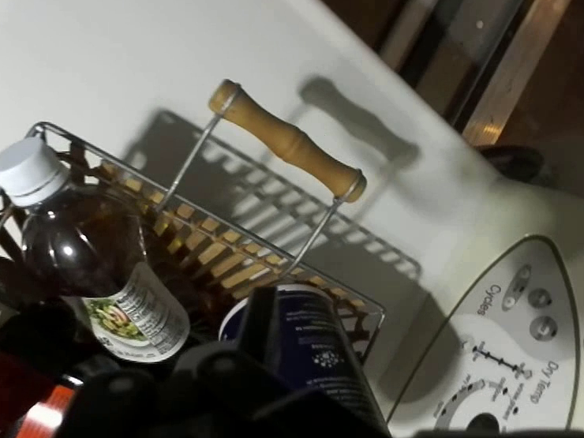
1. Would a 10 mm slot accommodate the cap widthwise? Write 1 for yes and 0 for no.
0
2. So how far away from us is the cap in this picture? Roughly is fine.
287 mm
